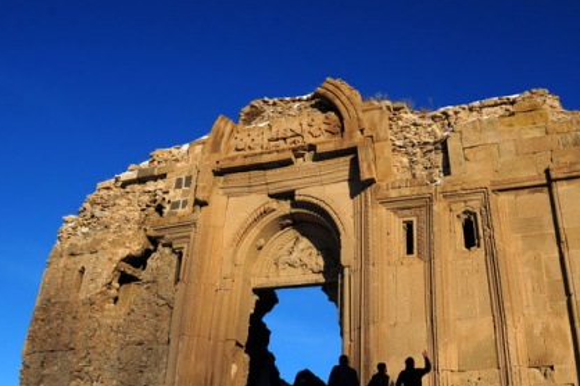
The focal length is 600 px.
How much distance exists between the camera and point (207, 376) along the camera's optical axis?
36.5 ft

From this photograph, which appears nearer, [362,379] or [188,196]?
[362,379]

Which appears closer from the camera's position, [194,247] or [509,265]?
[509,265]

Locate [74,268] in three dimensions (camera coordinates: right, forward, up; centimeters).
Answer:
(-467, 1347, -165)

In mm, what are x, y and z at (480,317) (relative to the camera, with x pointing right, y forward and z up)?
(3122, 9604, -2033)

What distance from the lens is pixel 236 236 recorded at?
12.3 meters

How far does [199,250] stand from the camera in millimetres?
12207

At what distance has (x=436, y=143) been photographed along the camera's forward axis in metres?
11.5

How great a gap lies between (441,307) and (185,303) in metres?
4.95

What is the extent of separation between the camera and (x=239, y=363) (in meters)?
11.7

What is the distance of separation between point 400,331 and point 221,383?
141 inches

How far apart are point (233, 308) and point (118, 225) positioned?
349cm

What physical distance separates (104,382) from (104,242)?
303 cm

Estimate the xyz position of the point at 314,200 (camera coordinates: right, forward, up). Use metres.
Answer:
(0.48, 11.85, -0.15)

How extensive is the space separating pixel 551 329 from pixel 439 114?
15.6 feet

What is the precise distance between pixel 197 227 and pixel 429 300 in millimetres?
5063

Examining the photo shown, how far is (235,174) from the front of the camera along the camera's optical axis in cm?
1294

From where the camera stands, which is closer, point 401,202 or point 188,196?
point 401,202

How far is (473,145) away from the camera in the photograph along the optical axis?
11.0 metres

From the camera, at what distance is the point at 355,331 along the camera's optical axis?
10.2 metres

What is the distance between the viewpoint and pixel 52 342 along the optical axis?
1267 centimetres
